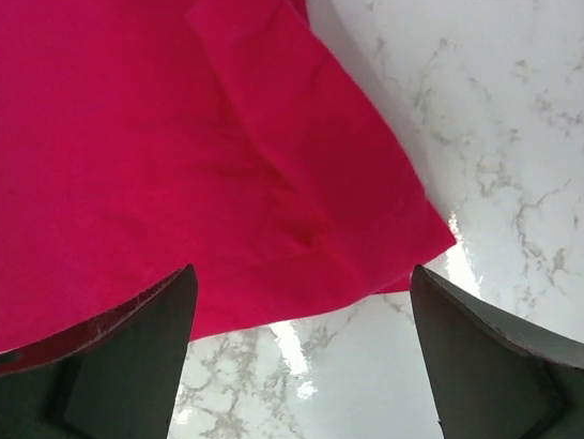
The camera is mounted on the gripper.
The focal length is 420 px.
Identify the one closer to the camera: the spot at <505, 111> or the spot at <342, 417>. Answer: spot at <505, 111>
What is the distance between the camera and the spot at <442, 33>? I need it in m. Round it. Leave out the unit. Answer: 0.21
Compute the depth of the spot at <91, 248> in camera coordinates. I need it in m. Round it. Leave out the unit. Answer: 0.28
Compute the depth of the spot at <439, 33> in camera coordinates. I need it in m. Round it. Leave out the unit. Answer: 0.21
